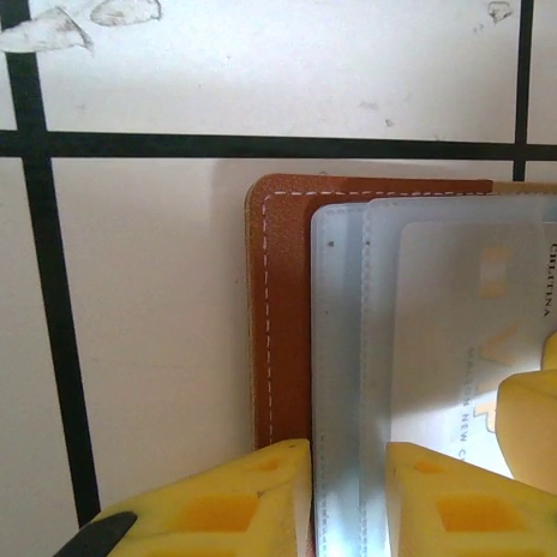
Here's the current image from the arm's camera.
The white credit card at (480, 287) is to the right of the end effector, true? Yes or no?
yes
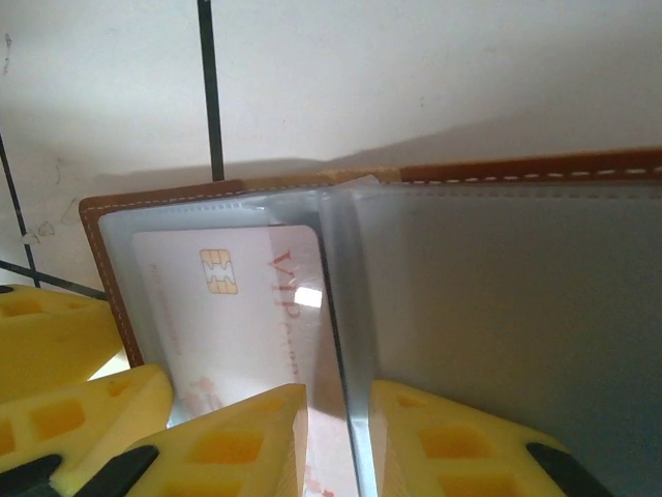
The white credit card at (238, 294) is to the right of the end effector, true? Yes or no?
no
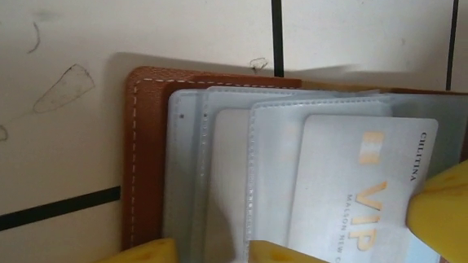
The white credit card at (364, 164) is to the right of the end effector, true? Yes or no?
yes
